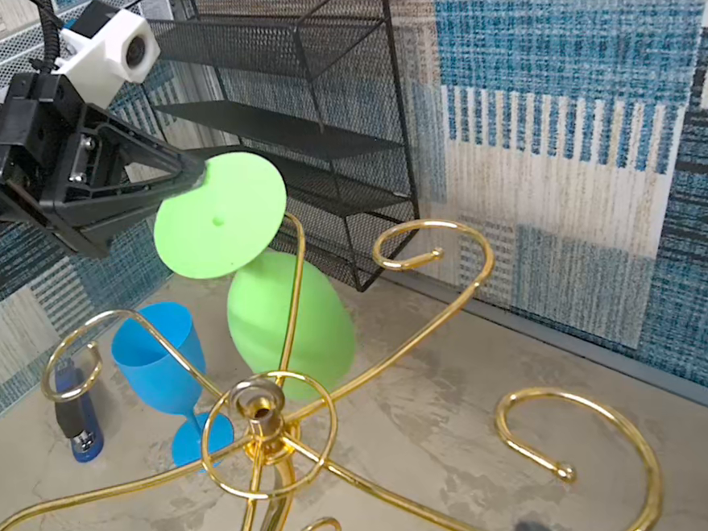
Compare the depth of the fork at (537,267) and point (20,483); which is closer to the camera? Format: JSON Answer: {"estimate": null}
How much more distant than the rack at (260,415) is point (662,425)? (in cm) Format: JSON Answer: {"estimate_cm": 36.0}
